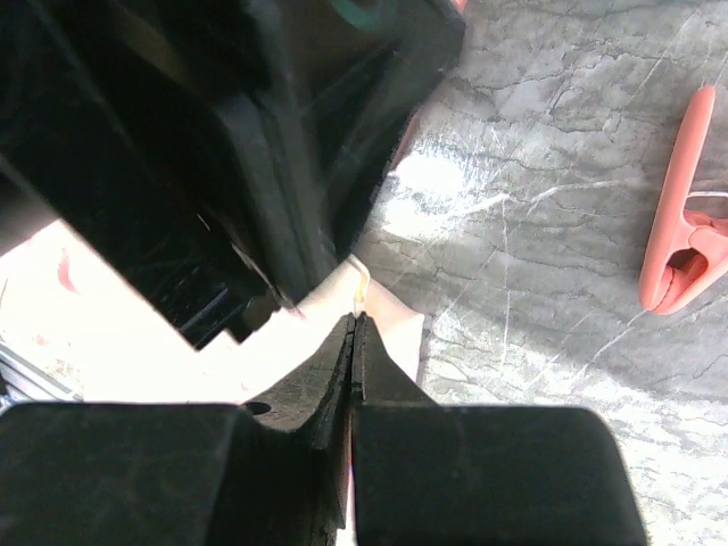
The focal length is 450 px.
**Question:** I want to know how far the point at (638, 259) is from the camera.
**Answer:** Estimated at 13.3 centimetres.

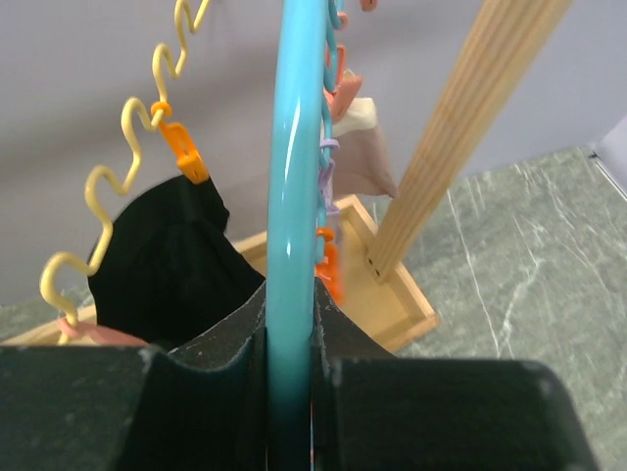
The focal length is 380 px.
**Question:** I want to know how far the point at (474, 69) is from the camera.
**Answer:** Estimated at 28.2 centimetres.

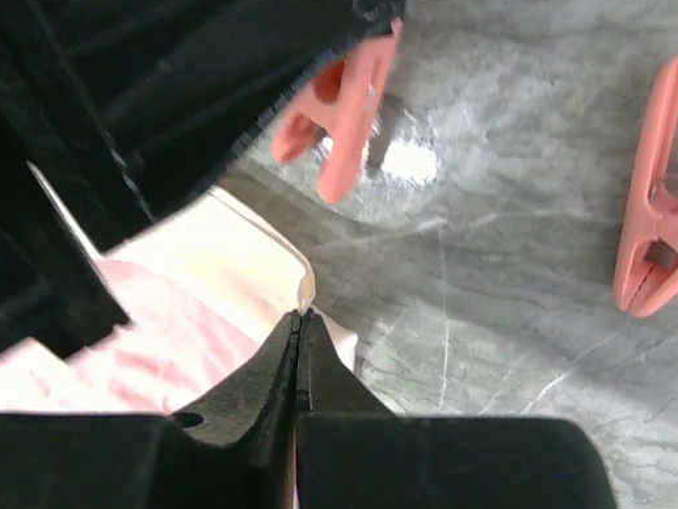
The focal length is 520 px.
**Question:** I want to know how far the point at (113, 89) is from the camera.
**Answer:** Estimated at 7.2 centimetres.

